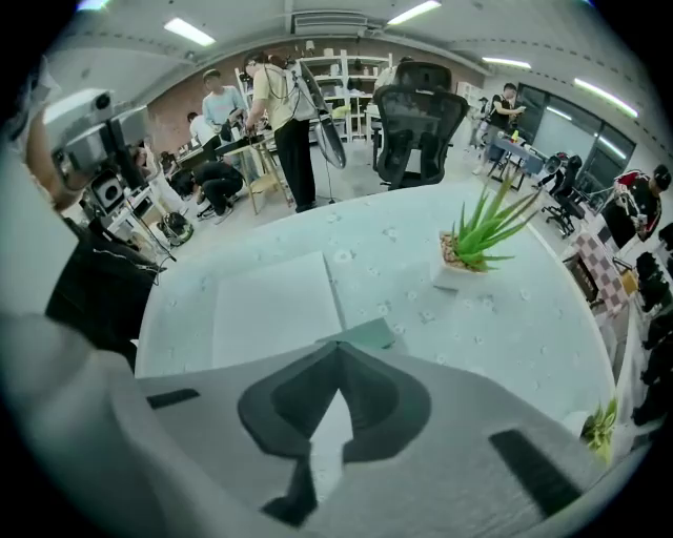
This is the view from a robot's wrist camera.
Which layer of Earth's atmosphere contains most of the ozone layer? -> The stratosphere
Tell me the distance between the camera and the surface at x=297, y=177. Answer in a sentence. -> The z-distance from the camera to the surface at x=297, y=177 is 45.3 in.
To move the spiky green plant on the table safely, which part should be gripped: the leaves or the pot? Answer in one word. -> Pot
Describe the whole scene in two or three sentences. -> A pale table with a floral pattern stands in the foreground, holding a spiky green plant in a white pot and a flat white rectangular item. Behind it is a busy workroom with several people, a black mesh office chair, shelves and bright ceiling lights. Part of a grey gripper fills the bottom of the wide-angle view.
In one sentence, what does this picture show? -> A fisheye view from a gripper over a pale patterned table with a potted plant, in a busy room where several people are standing or crouching.
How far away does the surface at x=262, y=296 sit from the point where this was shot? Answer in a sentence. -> The surface at x=262, y=296 appears at a camera distance of 6.9 in.
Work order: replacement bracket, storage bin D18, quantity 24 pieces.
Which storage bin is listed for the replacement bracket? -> Bin D18
